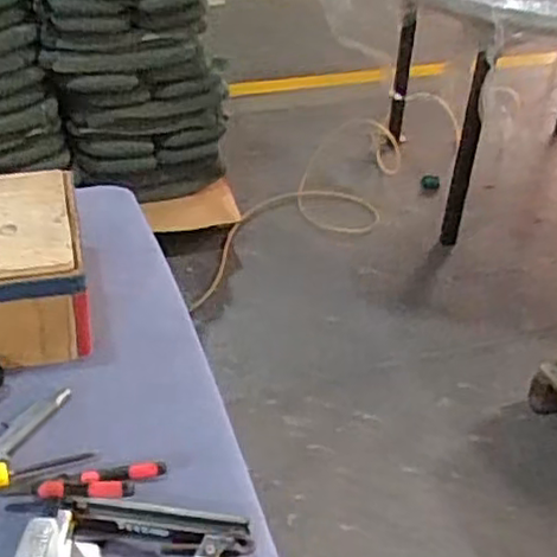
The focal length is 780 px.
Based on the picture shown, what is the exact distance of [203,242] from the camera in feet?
7.43

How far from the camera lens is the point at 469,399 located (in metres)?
1.90

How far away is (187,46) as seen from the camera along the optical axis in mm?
2068

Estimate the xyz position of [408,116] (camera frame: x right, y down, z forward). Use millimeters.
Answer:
(455, -576, 2825)

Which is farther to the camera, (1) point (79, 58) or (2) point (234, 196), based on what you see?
(2) point (234, 196)

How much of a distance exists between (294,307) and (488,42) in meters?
0.82

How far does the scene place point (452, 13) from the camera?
5.920 ft

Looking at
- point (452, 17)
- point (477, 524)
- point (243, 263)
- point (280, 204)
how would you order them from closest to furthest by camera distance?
point (477, 524)
point (452, 17)
point (243, 263)
point (280, 204)

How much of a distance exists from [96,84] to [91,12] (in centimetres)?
20.5

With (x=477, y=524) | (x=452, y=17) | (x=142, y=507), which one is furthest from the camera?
(x=452, y=17)

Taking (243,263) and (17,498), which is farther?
(243,263)

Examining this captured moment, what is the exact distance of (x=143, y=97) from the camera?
6.963ft

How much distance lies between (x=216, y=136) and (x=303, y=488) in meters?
1.10

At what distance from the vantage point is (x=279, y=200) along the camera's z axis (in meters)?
2.58

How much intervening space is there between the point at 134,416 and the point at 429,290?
142.9cm

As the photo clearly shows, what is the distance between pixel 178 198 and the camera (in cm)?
234.9

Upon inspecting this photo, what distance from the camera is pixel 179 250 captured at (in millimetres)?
2211

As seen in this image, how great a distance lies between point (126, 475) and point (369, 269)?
1.56 m

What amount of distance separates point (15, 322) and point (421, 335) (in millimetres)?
1377

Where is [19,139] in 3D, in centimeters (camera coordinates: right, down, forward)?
(-70.7, -38.2, 204.9)

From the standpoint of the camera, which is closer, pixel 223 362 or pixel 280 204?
pixel 223 362

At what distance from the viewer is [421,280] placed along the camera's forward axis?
216.2 centimetres

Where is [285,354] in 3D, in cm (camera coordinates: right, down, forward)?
(1.4, 19.2, 198.1)
